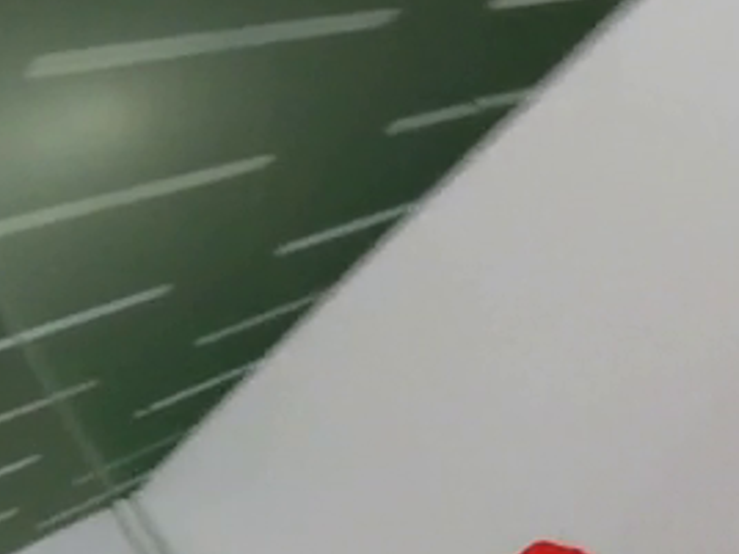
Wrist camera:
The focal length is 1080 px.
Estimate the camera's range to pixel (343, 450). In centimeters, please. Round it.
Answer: It's roughly 65 centimeters from the lens.
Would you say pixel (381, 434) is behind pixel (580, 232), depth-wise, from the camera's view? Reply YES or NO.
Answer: YES
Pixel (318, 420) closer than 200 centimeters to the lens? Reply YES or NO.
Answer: YES
